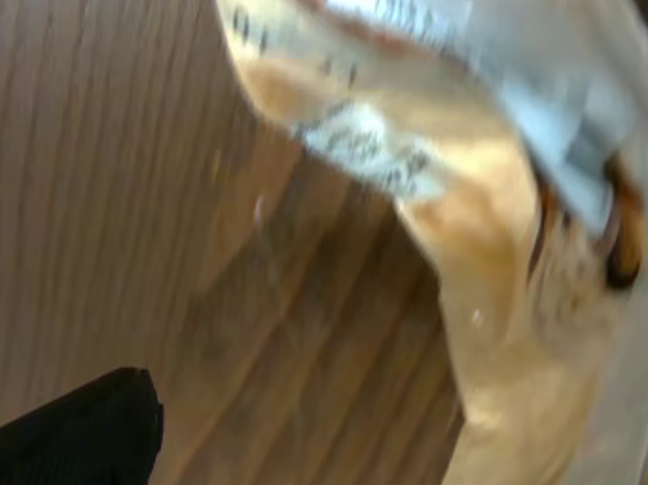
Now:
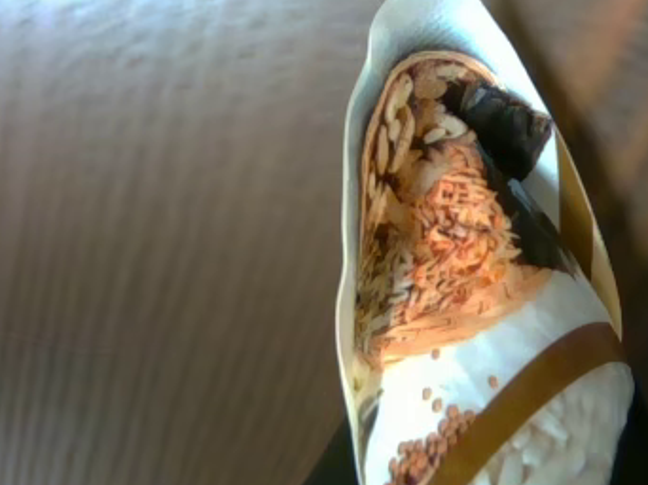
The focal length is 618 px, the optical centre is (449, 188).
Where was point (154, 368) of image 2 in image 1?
out of view
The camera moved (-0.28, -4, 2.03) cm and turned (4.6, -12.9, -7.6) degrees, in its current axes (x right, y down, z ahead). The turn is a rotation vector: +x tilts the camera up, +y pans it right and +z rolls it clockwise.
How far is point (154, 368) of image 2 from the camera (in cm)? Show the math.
Same point in image 1: out of view, so can't triangulate
Estimated depth ≈ 11.3 cm
